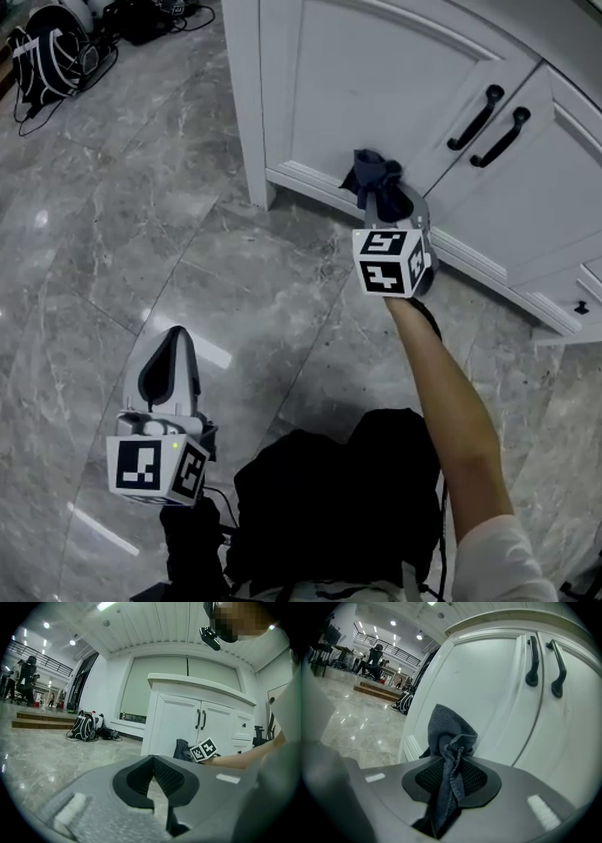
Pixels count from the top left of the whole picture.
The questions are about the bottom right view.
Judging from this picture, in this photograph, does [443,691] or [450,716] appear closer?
[450,716]

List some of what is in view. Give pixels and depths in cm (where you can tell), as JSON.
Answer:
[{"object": "handles", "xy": [533, 660]}, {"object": "bunched cloth", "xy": [450, 736], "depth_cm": 10.0}]

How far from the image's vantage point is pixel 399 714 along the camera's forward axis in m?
0.942

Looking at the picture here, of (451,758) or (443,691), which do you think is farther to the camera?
(443,691)

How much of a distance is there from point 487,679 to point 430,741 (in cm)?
13.1

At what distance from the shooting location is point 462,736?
3.86 inches

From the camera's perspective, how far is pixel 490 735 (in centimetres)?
8.2

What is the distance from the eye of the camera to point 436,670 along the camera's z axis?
0.612ft

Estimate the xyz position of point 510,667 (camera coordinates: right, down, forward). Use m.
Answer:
(0.085, -0.080, 0.073)

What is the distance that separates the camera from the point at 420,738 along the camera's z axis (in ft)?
0.590

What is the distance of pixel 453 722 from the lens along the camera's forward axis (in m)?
0.103

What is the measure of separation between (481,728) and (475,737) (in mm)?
15

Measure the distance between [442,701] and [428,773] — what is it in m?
0.129

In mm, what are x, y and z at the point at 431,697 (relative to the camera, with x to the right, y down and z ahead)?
(-56, -60, 175)

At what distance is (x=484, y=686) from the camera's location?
0.317 feet

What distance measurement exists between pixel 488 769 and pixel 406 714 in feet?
4.229

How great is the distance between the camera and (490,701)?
3.50 inches
